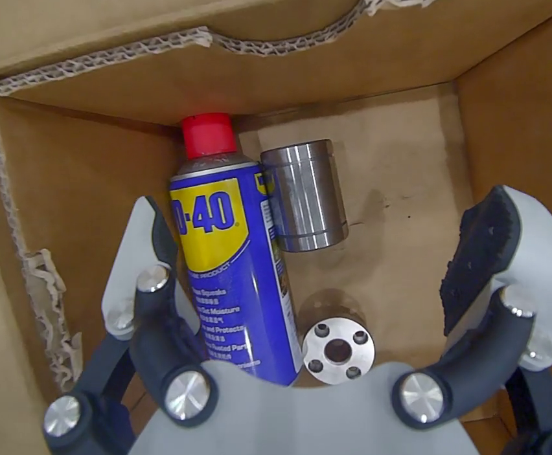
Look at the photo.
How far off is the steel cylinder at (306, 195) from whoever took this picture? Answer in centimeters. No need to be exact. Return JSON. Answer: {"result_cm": 20}
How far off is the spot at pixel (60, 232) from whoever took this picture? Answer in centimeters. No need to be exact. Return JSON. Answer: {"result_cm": 14}
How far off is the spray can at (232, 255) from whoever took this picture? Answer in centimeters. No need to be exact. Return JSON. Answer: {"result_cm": 20}
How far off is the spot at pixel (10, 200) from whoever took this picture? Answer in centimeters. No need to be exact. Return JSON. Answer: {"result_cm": 12}
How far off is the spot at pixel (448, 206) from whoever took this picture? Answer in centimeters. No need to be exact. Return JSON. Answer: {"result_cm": 23}
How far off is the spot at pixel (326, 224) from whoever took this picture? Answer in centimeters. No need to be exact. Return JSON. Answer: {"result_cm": 20}
